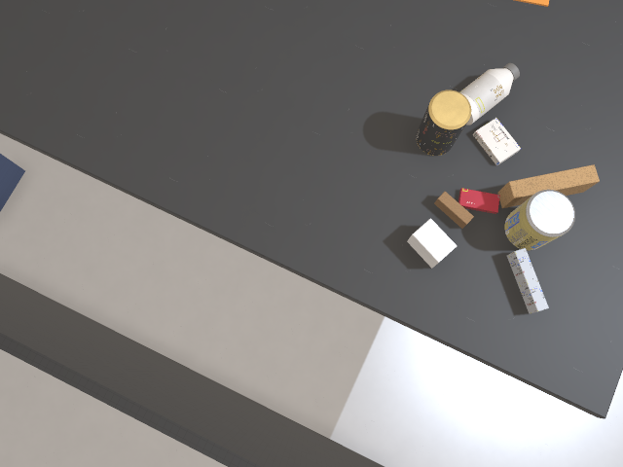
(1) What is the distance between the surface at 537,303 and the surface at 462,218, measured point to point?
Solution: Around 175 millimeters
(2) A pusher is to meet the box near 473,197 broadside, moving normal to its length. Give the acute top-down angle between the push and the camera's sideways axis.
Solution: Around 79°
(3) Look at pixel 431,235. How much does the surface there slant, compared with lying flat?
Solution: Around 0°
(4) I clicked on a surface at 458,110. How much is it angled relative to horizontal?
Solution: Around 0°
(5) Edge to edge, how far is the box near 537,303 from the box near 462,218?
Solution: Around 83 millimeters
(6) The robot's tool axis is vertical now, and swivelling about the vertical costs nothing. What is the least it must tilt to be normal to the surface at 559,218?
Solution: Around 0°
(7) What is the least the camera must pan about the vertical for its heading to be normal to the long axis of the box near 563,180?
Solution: Around 12°
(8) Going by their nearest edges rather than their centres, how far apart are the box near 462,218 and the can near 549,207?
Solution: Around 58 millimeters
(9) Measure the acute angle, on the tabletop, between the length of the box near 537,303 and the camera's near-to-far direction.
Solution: Around 17°
